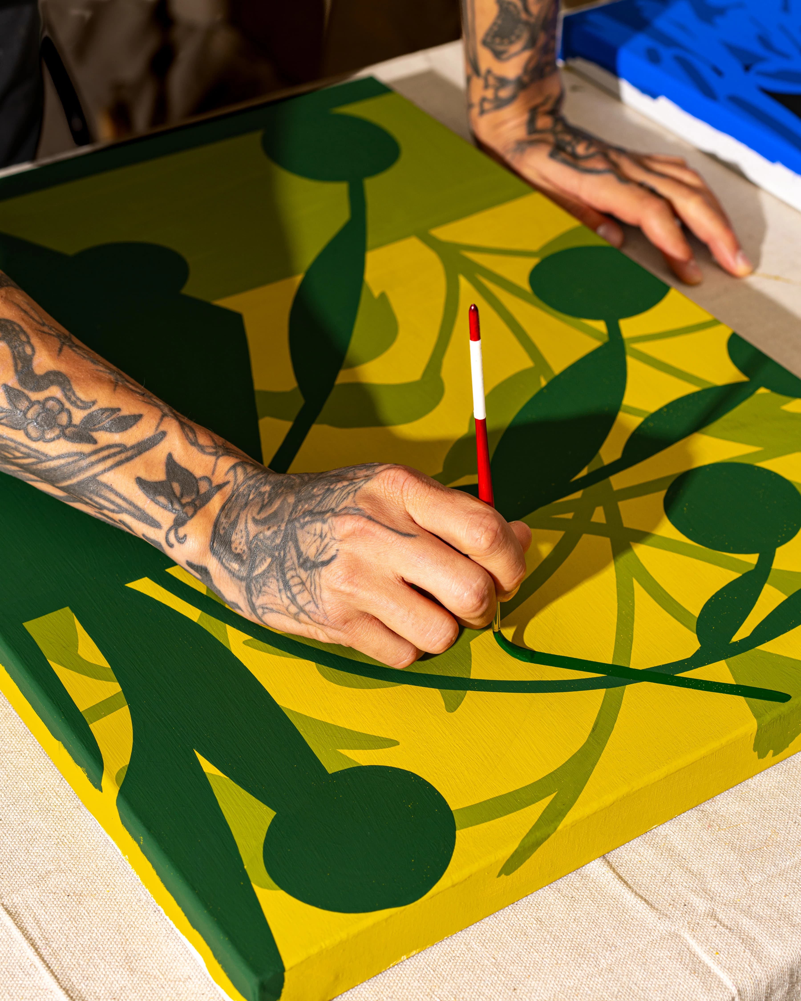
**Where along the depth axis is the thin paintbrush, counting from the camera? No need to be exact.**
0.72 m

